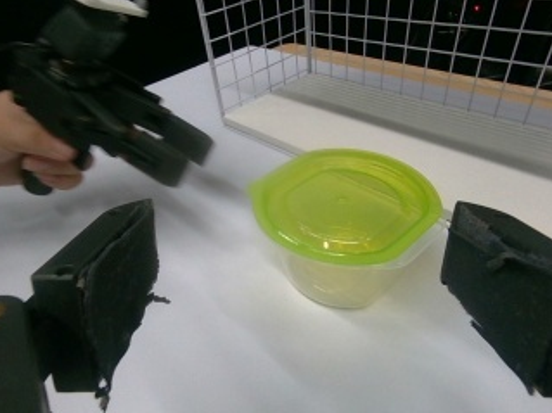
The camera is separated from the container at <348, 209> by 0.223 meters.
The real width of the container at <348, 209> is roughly 0.108 meters.
